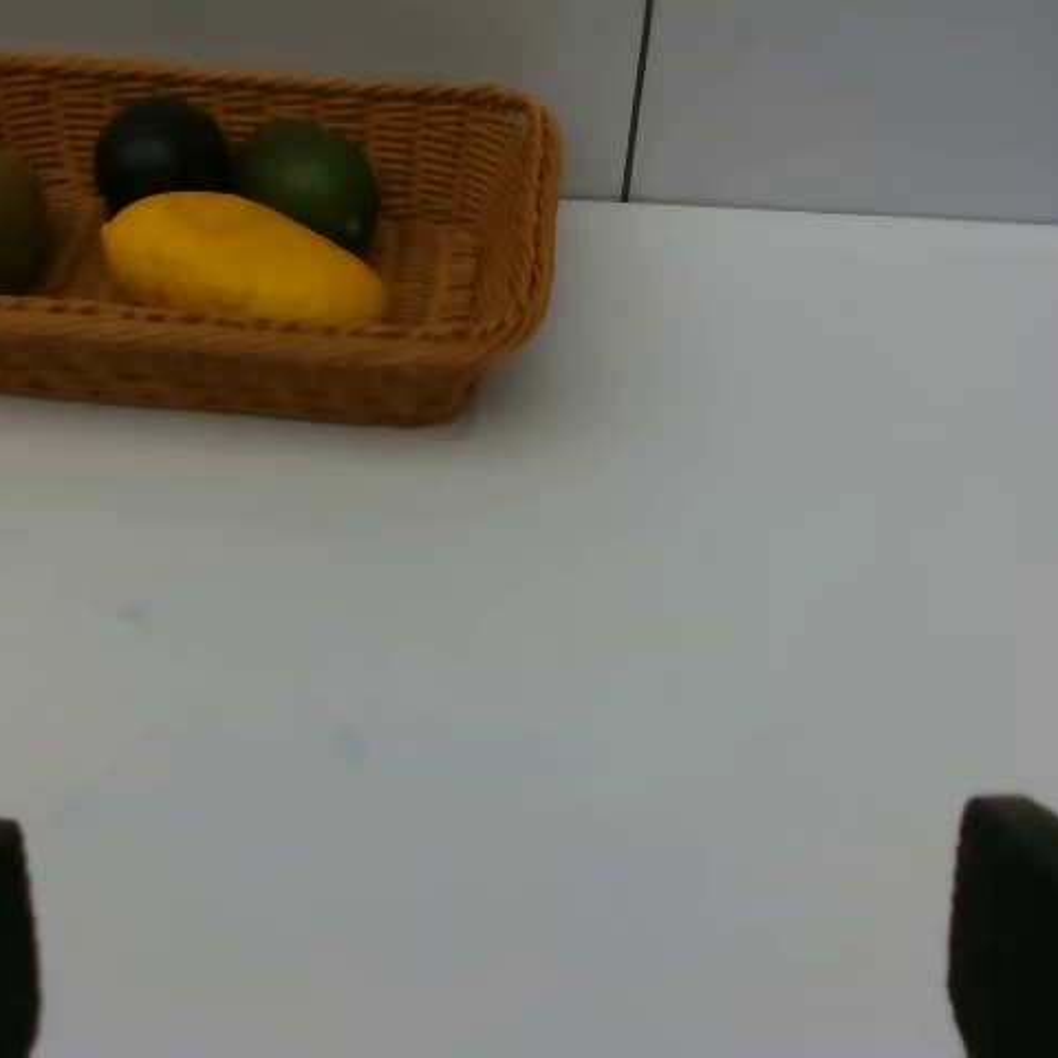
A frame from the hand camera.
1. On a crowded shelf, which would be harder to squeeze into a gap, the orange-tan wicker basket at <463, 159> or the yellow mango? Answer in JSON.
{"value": "the orange-tan wicker basket"}
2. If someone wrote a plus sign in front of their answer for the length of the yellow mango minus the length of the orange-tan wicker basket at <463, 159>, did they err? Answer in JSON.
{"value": "yes"}
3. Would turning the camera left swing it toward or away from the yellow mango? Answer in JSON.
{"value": "toward"}
